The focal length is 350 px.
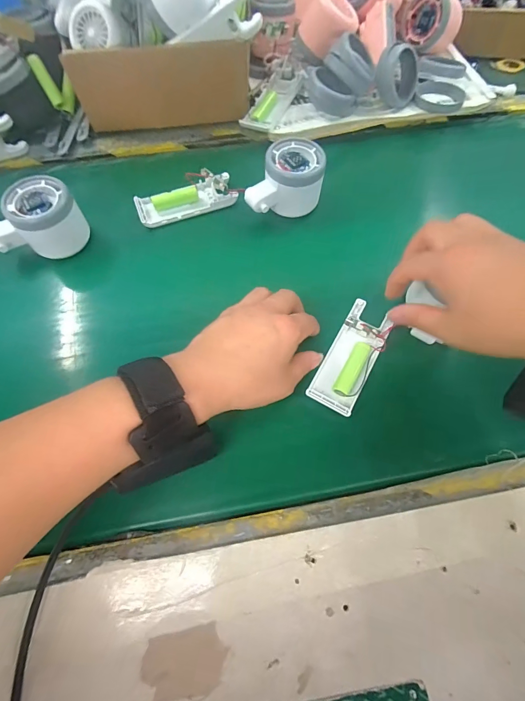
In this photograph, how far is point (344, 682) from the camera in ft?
0.669

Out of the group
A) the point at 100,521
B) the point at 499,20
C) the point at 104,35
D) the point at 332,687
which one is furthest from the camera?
the point at 499,20

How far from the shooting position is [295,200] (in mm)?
360

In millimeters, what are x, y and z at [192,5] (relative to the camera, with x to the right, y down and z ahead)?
(-67, -332, 337)

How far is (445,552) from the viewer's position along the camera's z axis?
0.760 feet

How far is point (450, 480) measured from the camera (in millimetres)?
255

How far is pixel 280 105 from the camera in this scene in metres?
0.429

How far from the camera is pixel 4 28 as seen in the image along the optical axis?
0.367 metres

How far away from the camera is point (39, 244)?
0.342 m

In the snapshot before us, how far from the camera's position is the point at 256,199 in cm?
34.4

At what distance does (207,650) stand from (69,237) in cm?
36.5

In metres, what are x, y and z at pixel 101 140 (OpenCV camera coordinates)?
(-0.194, -0.253, 0.422)

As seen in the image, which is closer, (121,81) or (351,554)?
(351,554)

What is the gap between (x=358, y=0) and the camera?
451 millimetres

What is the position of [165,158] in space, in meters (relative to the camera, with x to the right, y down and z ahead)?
(-0.115, -0.228, 0.415)

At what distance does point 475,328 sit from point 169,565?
24.3 cm

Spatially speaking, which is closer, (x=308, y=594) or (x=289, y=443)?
(x=308, y=594)

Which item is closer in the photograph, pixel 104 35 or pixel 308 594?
pixel 308 594

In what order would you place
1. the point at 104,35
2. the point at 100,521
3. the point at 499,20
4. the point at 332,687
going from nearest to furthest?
the point at 332,687
the point at 100,521
the point at 104,35
the point at 499,20

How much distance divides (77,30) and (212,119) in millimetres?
154

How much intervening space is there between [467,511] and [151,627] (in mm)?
220

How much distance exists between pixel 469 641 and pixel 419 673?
0.120 feet

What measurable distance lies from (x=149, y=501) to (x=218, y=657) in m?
0.103
